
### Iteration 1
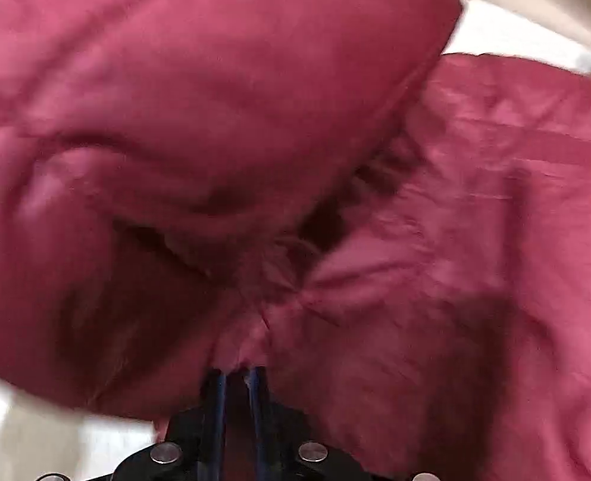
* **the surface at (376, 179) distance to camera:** 13.0 centimetres

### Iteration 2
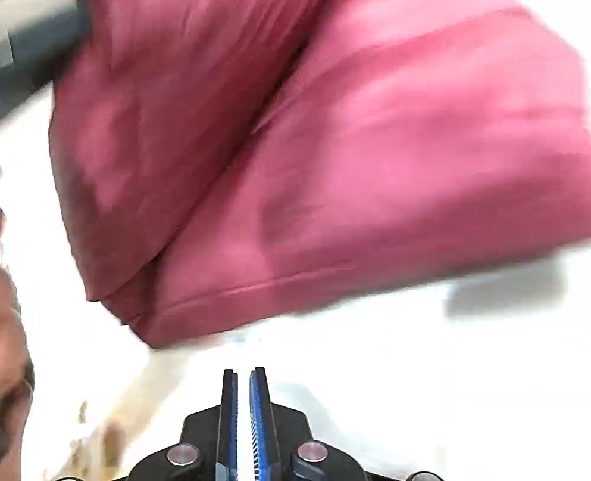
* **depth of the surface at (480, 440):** 8.6 centimetres
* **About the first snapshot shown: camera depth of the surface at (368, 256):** 11.6 centimetres
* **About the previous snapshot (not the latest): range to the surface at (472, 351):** 9.8 centimetres
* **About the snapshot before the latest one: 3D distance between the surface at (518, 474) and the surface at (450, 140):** 11.9 centimetres
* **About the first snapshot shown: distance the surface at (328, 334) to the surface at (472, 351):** 4.5 centimetres
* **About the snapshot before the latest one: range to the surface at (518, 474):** 7.3 centimetres
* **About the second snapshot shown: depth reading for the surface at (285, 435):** 8.2 centimetres
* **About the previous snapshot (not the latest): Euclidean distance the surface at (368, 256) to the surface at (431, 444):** 6.1 centimetres
